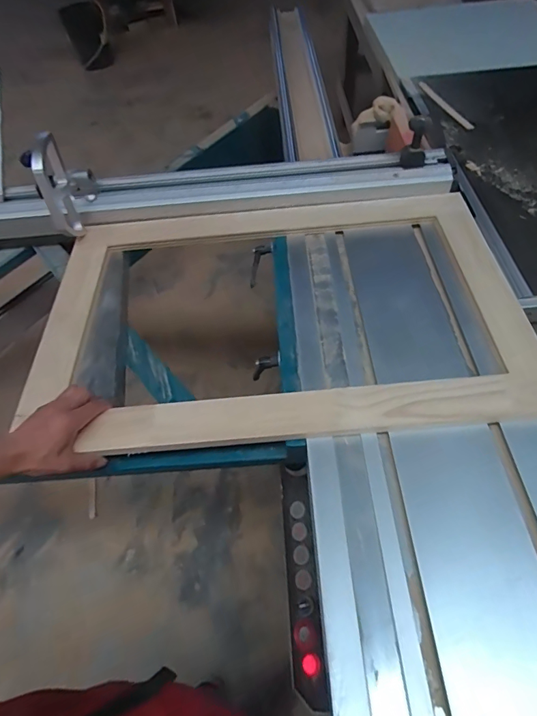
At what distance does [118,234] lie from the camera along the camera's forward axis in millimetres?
904

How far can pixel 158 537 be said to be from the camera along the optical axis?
4.679ft

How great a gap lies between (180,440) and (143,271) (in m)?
1.632

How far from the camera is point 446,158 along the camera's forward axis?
87.9cm

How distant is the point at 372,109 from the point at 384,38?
56.2 cm

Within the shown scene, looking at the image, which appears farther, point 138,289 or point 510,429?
point 138,289

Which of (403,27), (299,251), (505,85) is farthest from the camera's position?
(403,27)

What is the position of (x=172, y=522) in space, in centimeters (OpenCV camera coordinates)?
(-31.1, 52.9, 144.3)

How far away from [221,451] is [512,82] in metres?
1.344

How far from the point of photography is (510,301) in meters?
0.717

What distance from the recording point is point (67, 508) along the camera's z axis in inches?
62.43

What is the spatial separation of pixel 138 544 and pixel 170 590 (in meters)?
0.176

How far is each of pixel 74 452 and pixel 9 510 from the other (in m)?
1.194

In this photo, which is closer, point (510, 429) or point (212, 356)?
point (510, 429)

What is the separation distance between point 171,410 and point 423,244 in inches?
23.13

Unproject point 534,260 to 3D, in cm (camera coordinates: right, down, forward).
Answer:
(50.8, -18.7, 78.8)

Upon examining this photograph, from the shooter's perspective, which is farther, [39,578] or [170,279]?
[170,279]

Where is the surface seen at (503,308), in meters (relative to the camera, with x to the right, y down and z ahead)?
(0.403, -0.087, 0.717)

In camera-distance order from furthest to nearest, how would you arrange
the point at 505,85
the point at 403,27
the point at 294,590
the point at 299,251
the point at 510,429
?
the point at 403,27, the point at 505,85, the point at 299,251, the point at 294,590, the point at 510,429

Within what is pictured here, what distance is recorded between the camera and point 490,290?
746 mm

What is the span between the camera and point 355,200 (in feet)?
2.910

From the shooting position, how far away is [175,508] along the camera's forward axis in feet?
4.789

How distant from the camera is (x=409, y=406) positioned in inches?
24.46
